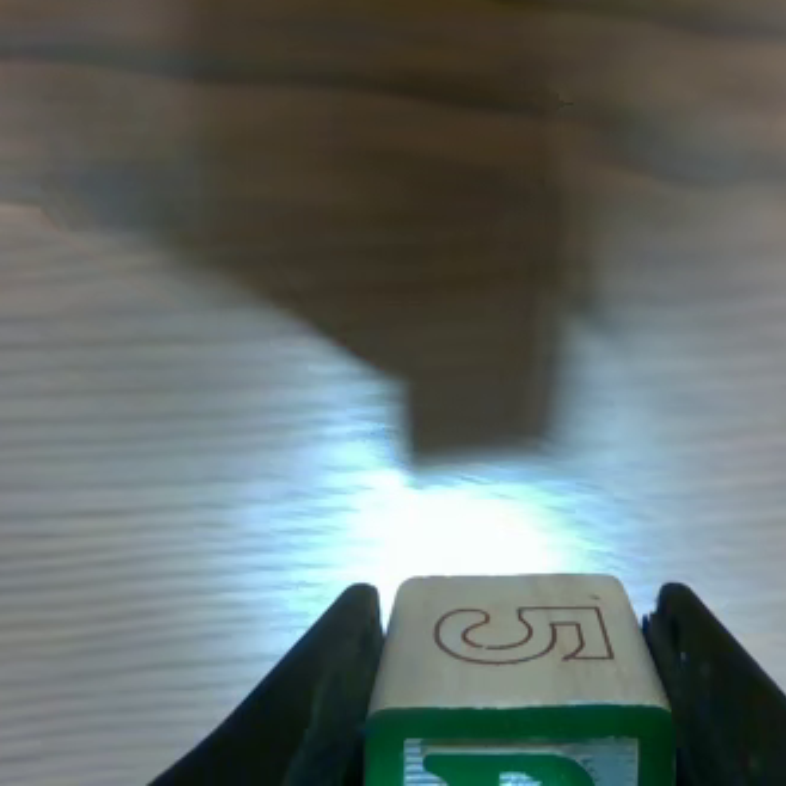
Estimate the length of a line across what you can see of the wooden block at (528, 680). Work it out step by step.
Actual size ≈ 2.7 cm
Edge pixels: (378, 680), (658, 680)
Apparent size = 658 − 378 = 280 px
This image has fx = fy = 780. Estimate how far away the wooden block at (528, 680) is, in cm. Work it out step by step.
Depth = focal length × actual size ÷ apparent size = 780 × 2.7 ÷ 280 = 7.5 cm
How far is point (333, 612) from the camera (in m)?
0.09
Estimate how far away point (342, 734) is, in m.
0.07
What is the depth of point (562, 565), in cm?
14.2
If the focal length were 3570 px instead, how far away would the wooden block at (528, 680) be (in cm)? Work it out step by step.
Depth = focal length × actual size ÷ apparent size = 3570 × 2.7 ÷ 280 = 34.4 cm
